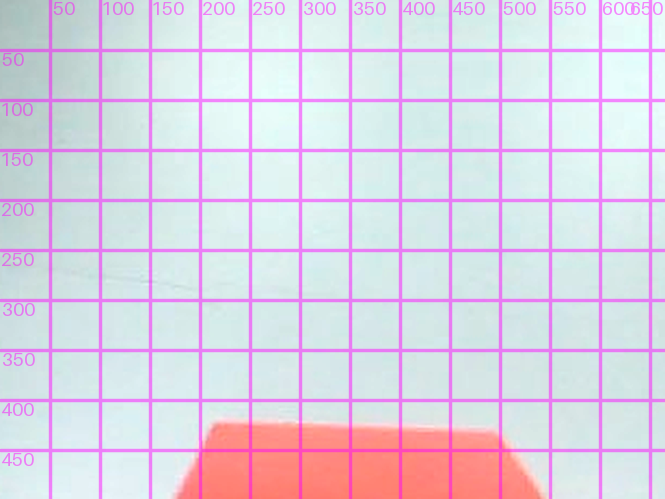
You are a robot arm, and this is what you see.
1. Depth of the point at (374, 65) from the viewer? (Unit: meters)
1.78 m
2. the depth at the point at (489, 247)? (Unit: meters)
1.44 m
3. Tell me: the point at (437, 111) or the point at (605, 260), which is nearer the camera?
the point at (605, 260)
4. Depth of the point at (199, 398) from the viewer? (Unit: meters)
1.32 m
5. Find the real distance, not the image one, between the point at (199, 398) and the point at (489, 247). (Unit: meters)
0.44 m
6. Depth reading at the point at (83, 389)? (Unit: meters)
1.35 m
